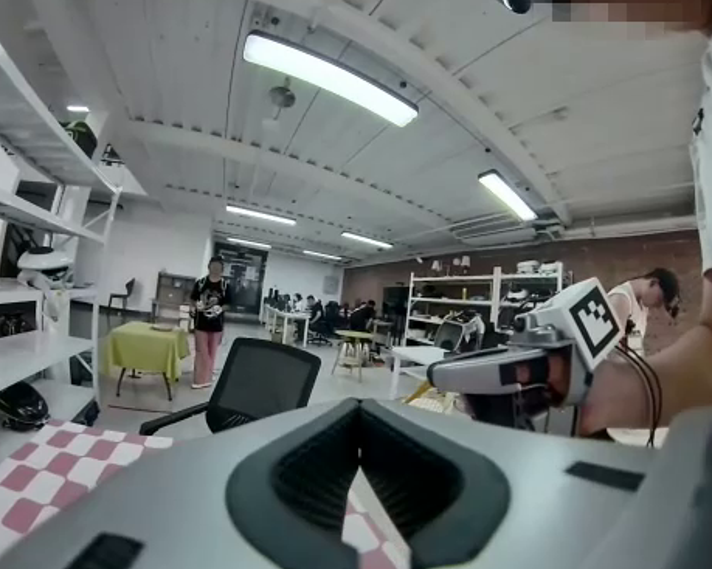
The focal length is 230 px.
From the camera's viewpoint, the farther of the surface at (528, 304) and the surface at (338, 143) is the surface at (528, 304).
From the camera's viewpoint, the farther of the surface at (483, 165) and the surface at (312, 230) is the surface at (312, 230).
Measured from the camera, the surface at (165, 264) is three hundred ninety-six centimetres away.
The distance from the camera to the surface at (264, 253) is four hundred sixty-four centimetres.
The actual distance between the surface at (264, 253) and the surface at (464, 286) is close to three hundred ninety-eight centimetres.
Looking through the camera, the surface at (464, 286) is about four hundred nine centimetres away.
